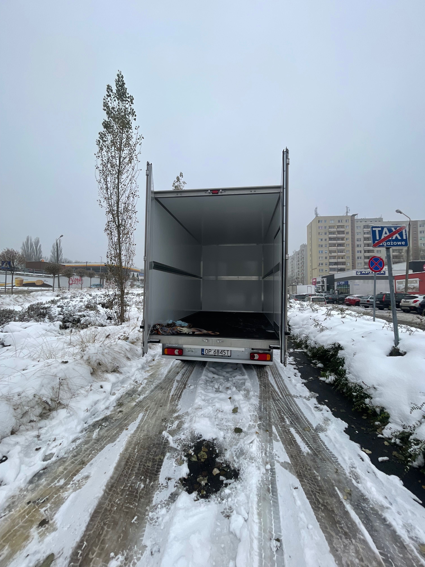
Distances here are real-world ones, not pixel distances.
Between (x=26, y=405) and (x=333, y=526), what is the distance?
3.19m

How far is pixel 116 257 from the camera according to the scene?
812 cm

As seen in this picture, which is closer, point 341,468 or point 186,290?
point 341,468

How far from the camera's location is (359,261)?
72188mm

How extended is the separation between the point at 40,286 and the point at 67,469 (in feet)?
131

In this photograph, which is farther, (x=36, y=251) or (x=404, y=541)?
(x=36, y=251)

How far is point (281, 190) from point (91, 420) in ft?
12.9

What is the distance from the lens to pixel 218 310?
8039 millimetres

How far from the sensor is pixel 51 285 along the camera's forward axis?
34875mm

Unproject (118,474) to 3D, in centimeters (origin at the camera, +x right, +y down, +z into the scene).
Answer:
(-83, 169, 201)

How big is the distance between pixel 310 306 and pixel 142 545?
12452 millimetres

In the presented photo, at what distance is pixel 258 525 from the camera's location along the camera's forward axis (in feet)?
5.20

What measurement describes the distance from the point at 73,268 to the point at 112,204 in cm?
4149

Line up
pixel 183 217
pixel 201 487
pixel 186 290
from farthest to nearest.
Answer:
pixel 186 290, pixel 183 217, pixel 201 487

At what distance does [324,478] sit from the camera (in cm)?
198

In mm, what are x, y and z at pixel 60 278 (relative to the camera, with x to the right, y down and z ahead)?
(-20870, -722, 31219)

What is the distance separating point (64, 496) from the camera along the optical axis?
1.78 meters

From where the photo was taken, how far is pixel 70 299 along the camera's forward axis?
37.8 feet

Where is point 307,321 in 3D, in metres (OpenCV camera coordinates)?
(3.42, 1.37, 8.20)

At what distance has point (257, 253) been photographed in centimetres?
775

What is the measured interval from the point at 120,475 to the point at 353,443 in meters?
2.36

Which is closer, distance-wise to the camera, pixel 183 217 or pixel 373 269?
pixel 183 217

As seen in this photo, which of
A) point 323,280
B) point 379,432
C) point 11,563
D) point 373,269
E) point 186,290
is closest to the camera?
point 11,563
